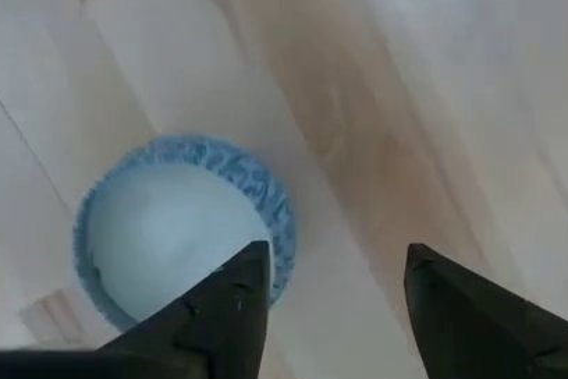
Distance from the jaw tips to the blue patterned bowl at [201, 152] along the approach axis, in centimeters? Approximately 2 centimeters.
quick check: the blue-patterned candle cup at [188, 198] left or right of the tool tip Left.
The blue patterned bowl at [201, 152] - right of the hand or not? No.
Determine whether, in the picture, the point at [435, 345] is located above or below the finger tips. Below.
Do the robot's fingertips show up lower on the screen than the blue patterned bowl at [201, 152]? Yes.
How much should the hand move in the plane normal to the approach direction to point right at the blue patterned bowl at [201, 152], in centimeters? Left: 4 centimeters, up: 2 centimeters.
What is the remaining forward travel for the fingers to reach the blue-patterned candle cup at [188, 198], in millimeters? Approximately 15 millimeters.
